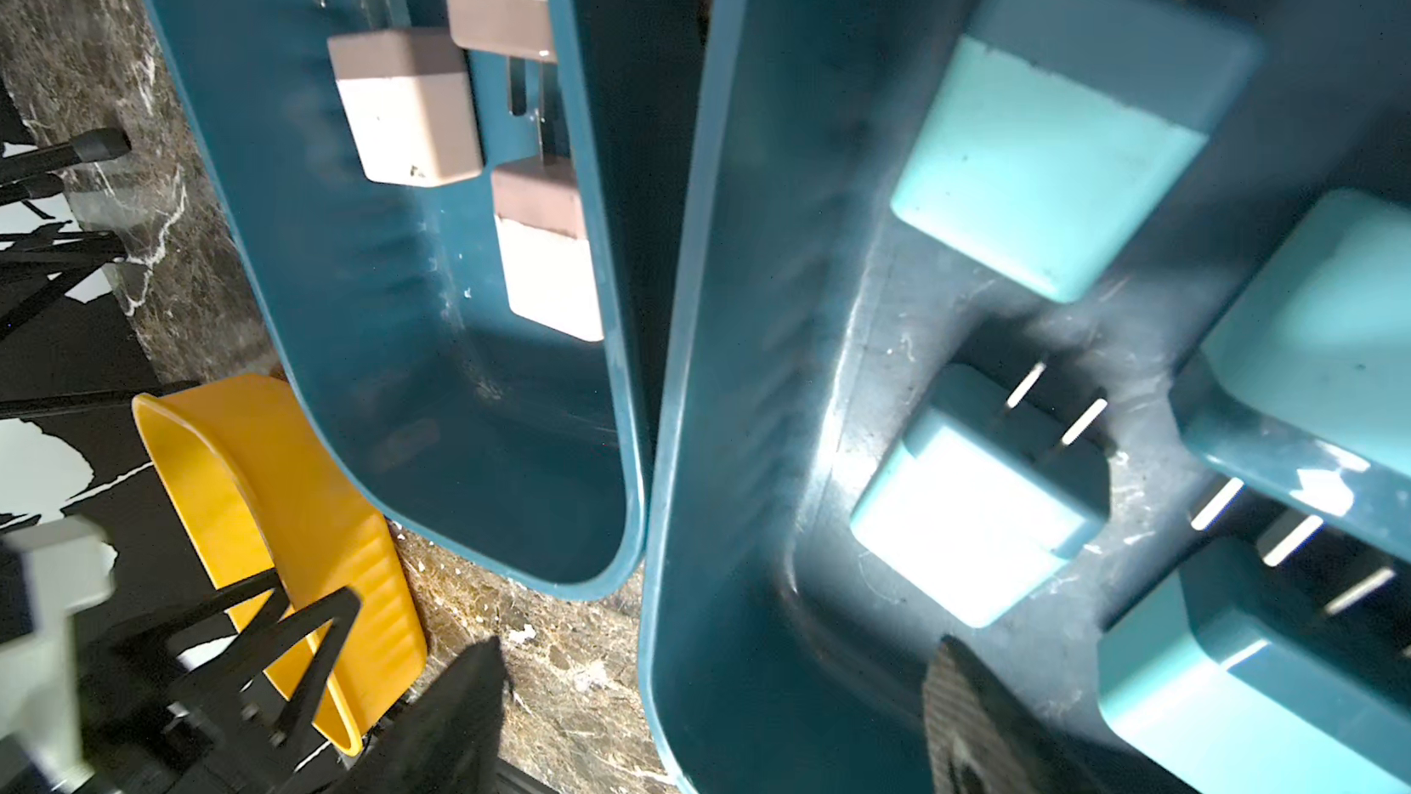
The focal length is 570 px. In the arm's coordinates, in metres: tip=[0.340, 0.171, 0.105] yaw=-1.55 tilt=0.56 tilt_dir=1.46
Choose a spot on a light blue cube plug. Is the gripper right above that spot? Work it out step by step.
Light blue cube plug: at (1260, 699)
Where the gripper would land: (875, 415)
Offset right in the image ≈ 0.089 m
Offset up in the image ≈ -0.026 m
Image right, in the arm's axes = (cos(yaw), sin(yaw)) = (cos(-1.55), sin(-1.55)) = (0.021, -1.000)
Image up, in the arm's axes = (-sin(yaw), cos(yaw)) = (1.000, 0.021)
Move = offset right × image right + offset up × image up = 0.089 × (0.021, -1.000) + (-0.026) × (1.000, 0.021) = (-0.024, -0.090) m
Target = tip + move = (0.340, 0.171) + (-0.024, -0.090) = (0.316, 0.081) m
Length of the move = √((-0.024)² + (-0.090)²) = 0.093 m
Lined up (within 0.02 m)? 0.093 ≥ 0.02, so no
